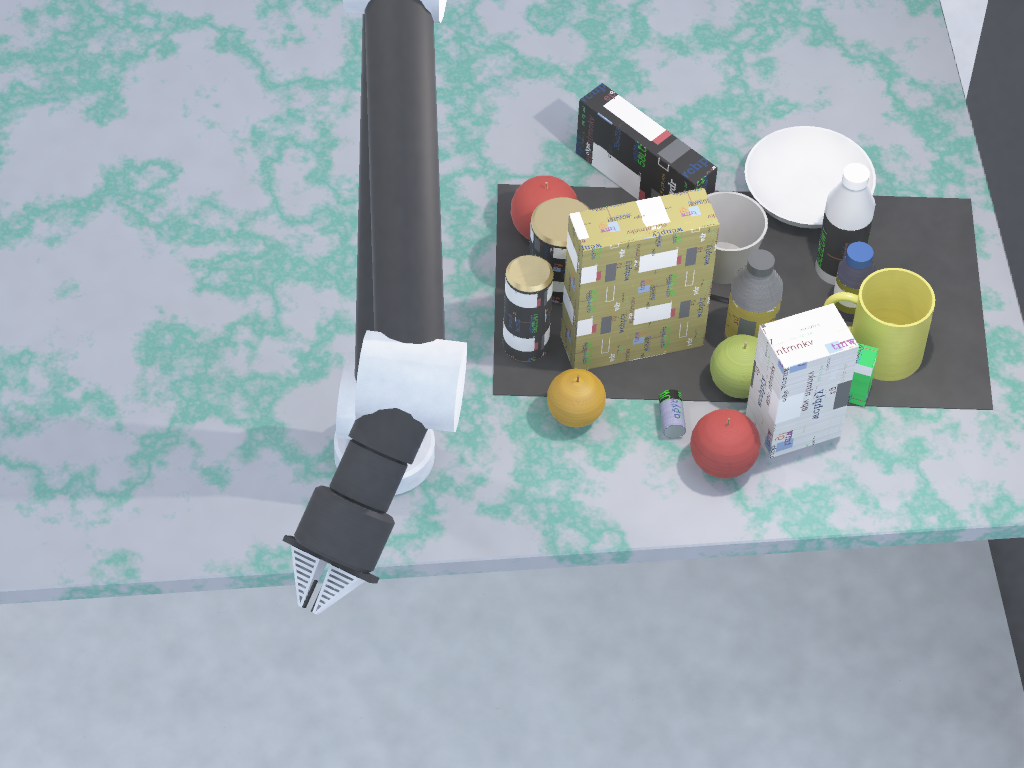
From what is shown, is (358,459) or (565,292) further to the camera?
(565,292)

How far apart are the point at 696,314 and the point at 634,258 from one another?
0.148 meters

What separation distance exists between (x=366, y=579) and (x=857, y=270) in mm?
890

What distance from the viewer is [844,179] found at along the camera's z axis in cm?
334.2

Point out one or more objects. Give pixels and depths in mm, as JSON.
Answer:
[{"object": "box", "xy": [637, 149], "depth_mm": 3466}]

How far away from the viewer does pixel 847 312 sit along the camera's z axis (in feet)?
11.199

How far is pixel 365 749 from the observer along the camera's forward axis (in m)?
4.001

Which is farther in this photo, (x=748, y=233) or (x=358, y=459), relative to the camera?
(x=748, y=233)

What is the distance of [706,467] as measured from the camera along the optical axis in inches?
128.08

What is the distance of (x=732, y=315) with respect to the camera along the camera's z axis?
3348mm

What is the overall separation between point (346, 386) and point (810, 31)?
0.889m

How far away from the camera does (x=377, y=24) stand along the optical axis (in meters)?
2.789

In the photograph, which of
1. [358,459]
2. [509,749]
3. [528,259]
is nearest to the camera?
[358,459]

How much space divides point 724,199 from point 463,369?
31.10 inches

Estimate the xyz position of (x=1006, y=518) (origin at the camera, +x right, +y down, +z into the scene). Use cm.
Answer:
(54.6, 14.9, 326.6)

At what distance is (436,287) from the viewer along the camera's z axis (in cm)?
273.6

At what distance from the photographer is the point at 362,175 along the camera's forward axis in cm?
297.7

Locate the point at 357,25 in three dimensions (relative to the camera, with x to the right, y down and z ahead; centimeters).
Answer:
(-19.3, -44.8, 369.4)
